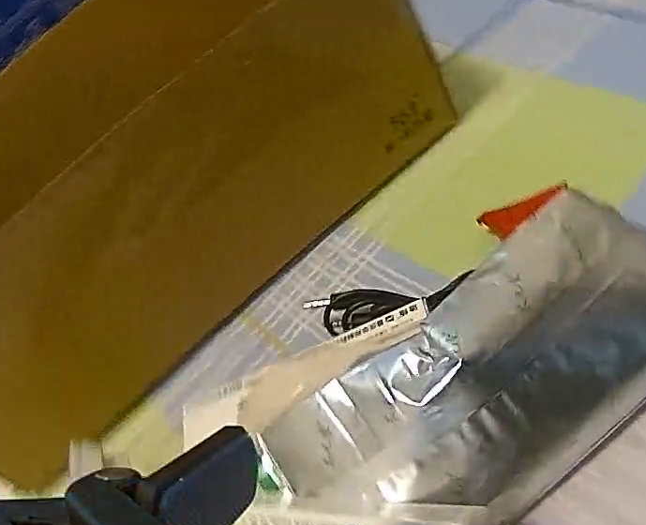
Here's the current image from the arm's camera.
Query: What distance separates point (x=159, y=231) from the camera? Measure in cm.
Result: 35 centimetres
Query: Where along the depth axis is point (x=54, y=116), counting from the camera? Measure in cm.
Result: 49 centimetres
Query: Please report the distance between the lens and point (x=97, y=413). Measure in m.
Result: 0.39 metres
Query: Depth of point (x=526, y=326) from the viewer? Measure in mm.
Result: 299 millimetres
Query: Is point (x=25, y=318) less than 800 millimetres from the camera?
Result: yes
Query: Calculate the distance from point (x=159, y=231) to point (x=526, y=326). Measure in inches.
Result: 7 inches
